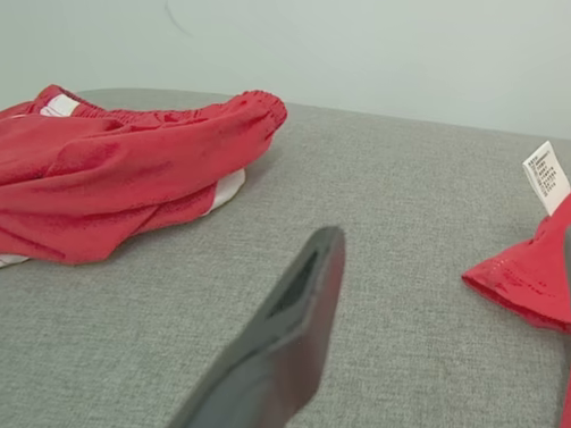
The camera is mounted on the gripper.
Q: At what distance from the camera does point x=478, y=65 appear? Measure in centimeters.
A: 56 cm
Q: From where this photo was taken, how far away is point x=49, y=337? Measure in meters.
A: 0.26 m
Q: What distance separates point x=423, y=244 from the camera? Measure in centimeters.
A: 28 cm
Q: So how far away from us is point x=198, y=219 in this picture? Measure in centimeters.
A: 31 cm
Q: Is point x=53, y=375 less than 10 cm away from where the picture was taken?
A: No
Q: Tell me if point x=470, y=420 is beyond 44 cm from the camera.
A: No
